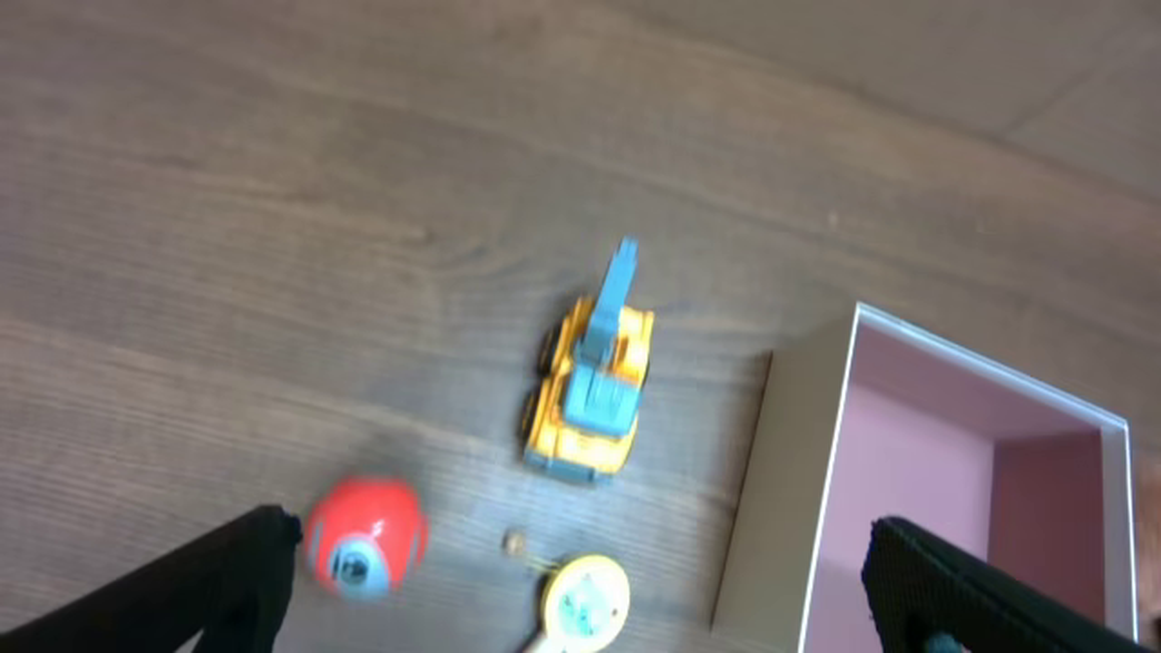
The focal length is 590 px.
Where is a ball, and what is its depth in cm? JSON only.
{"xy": [365, 525], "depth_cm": 27.2}
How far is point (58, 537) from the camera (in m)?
0.289
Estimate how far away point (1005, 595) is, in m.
0.067
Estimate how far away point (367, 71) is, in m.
0.413
